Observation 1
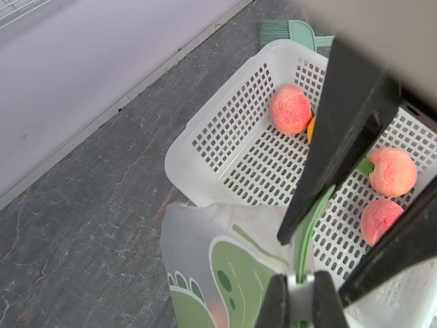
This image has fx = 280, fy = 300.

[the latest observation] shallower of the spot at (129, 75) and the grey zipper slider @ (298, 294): grey zipper slider @ (298, 294)
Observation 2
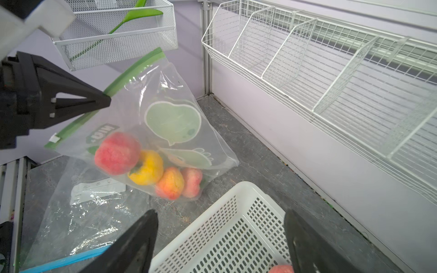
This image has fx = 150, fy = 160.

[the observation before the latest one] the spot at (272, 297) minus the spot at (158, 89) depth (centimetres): -49
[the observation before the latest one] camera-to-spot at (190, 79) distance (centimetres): 57
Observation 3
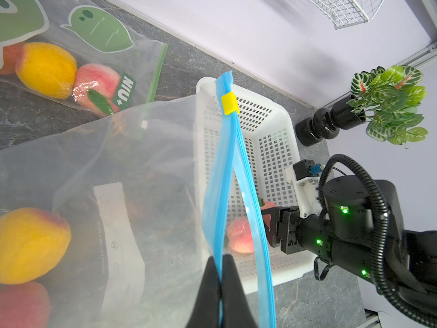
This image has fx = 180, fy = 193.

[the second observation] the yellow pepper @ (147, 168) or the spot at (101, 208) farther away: spot at (101, 208)
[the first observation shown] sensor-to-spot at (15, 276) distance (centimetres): 50
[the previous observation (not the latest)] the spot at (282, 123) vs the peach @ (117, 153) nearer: peach @ (117, 153)
